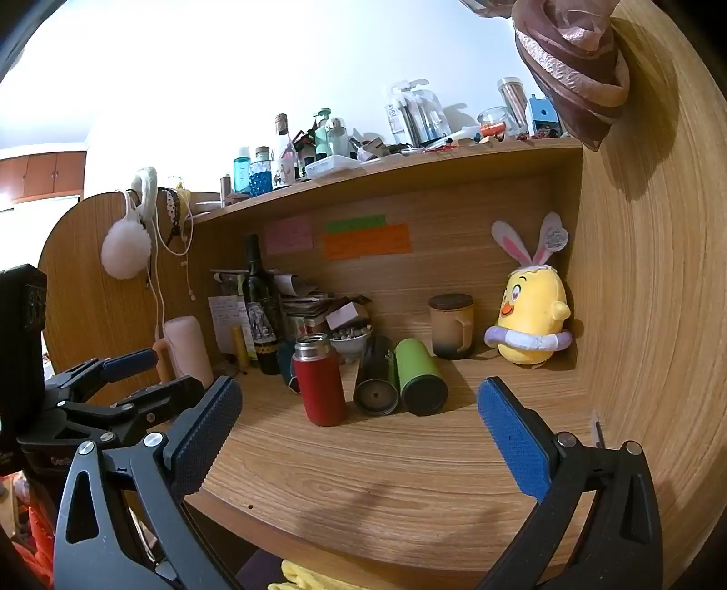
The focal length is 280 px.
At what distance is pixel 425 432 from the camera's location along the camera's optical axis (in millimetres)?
326

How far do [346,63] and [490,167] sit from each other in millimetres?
496

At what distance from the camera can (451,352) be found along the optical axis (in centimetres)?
51.1

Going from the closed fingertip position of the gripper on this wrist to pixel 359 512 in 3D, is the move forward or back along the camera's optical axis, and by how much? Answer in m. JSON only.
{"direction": "forward", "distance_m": 0.083}

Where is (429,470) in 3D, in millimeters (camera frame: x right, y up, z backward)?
(77, -183, -256)

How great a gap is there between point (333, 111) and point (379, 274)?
42.5 centimetres

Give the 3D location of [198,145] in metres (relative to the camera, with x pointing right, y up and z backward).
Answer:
(-0.557, 0.548, -0.751)

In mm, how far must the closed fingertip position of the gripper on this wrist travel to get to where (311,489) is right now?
210

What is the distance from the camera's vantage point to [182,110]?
749 millimetres

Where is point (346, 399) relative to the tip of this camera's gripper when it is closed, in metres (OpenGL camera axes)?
(-0.019, -0.124, -0.310)

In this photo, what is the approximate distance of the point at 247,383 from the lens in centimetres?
53.0

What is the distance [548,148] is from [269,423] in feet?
1.832

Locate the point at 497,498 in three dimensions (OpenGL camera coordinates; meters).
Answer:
(0.134, -0.189, -0.194)

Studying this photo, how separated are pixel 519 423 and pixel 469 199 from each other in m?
0.535

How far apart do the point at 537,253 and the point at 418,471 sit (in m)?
0.422

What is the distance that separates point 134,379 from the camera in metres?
0.421

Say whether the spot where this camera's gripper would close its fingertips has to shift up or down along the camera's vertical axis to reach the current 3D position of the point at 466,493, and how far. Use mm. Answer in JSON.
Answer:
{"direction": "down", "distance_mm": 152}

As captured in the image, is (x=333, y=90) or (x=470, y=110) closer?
(x=470, y=110)

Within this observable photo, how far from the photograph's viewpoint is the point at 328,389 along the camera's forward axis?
359 millimetres

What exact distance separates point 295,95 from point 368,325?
2.112 ft

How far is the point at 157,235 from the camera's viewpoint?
1.524ft

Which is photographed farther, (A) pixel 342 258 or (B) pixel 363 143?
(A) pixel 342 258

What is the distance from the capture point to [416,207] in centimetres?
55.9

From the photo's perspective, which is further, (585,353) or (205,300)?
(205,300)

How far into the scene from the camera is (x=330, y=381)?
0.360 m

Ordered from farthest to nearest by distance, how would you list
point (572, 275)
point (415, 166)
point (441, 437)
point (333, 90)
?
point (333, 90)
point (572, 275)
point (415, 166)
point (441, 437)

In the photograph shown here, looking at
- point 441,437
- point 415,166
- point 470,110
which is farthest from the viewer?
point 470,110
